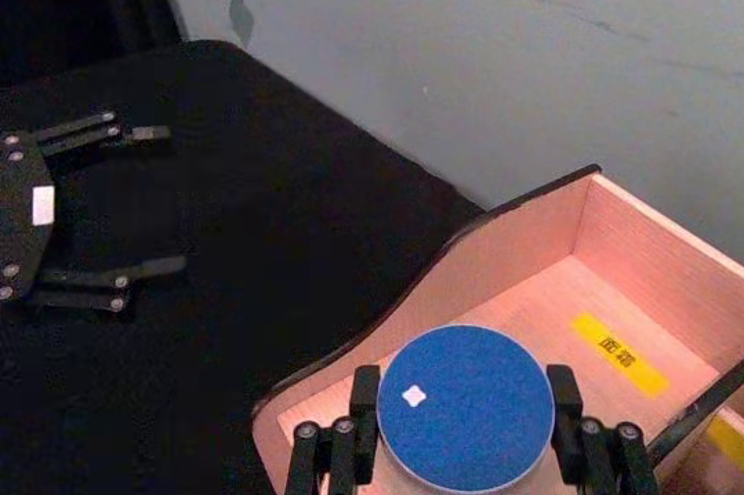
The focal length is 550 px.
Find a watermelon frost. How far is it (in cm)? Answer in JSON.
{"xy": [456, 428], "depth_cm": 14.4}
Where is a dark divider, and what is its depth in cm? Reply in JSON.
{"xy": [725, 381], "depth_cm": 18.4}
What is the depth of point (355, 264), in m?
0.41
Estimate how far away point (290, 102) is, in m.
0.59
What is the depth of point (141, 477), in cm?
28.4
